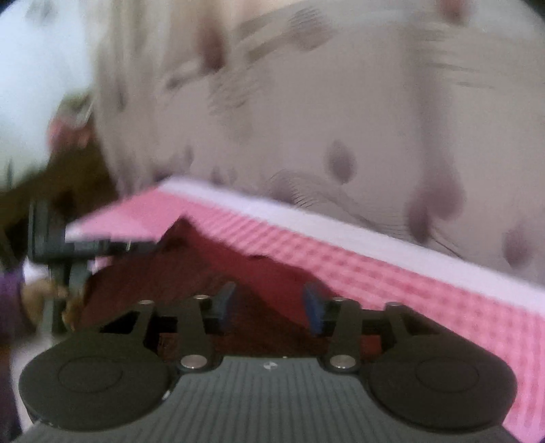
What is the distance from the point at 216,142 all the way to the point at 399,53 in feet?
1.527

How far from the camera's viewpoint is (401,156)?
32.1cm

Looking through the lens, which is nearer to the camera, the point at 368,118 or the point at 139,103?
the point at 368,118

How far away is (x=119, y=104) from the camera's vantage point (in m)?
0.787

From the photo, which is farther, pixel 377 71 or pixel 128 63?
pixel 128 63

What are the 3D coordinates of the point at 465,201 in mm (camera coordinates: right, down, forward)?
(261, -33, 261)

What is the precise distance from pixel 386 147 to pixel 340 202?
139 mm

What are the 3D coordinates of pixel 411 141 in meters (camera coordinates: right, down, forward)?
(0.198, -0.118, 0.298)

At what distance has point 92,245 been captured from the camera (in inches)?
9.87

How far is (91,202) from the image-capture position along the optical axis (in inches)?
43.20

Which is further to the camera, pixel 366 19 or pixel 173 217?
pixel 173 217

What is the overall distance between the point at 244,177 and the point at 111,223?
0.416 meters

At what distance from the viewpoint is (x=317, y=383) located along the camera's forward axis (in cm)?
4.9

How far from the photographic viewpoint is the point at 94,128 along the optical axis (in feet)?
3.365

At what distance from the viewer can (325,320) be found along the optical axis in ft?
0.279

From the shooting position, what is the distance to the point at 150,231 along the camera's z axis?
54.3 cm

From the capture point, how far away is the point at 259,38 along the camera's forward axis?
0.370 metres

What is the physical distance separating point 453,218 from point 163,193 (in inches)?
29.75

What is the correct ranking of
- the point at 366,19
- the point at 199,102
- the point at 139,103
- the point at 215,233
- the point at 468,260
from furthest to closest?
the point at 139,103, the point at 199,102, the point at 215,233, the point at 468,260, the point at 366,19

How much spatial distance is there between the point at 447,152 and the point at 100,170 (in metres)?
1.395

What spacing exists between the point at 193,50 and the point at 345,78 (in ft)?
1.332

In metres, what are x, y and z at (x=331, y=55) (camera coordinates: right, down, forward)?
(0.094, -0.259, 0.310)

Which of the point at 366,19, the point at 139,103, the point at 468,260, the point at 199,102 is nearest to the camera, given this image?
the point at 366,19
